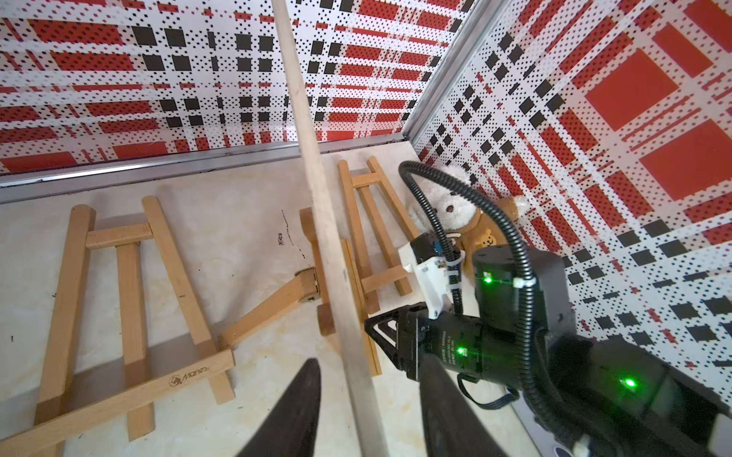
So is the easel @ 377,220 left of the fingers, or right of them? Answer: right
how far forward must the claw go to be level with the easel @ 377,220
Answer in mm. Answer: ~387 mm
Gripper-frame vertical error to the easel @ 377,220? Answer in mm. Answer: down: 128 mm
